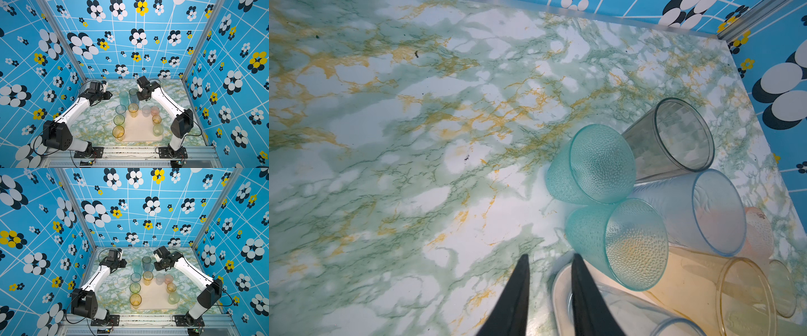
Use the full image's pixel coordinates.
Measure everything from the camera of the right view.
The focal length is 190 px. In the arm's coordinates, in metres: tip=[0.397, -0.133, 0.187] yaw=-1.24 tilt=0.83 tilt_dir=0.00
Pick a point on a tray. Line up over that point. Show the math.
Tray: at (560, 291)
Where the gripper would land: (504, 236)
Offset right in the image ~ 0.078 m
Offset up in the image ~ -0.067 m
Image right, in the arm's axes = (cos(yaw), sin(yaw)) = (cos(-1.24), sin(-1.24)) = (0.325, -0.946)
Image up, in the arm's axes = (-sin(yaw), cos(yaw)) = (0.946, 0.325)
Move = offset right * image right + offset up * image up = 0.078 * (0.325, -0.946) + (-0.067) * (0.946, 0.325) = (-0.038, -0.096) m
New position = tip + move = (0.397, -0.133) + (-0.038, -0.096) = (0.359, -0.229) m
Distance to move = sqrt((-0.038)**2 + (-0.096)**2) = 0.103 m
Lined up already (within 0.02 m)? 0.103 >= 0.02, so no
